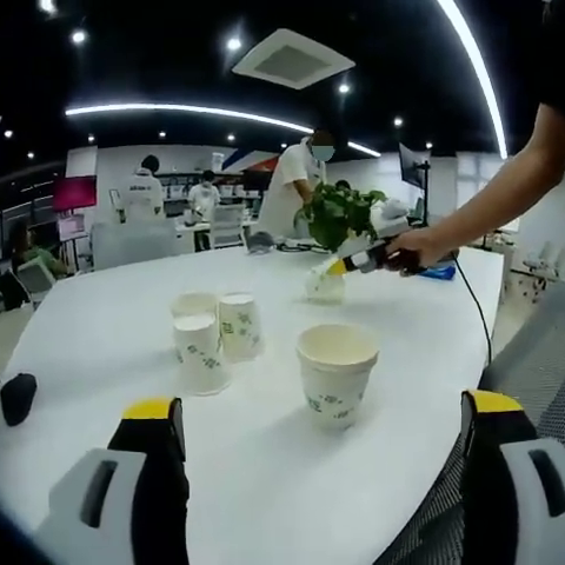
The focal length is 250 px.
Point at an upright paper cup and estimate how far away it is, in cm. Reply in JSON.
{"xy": [338, 371], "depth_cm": 18.7}
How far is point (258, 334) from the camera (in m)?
0.35
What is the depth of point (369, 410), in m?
0.25
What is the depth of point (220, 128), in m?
4.38
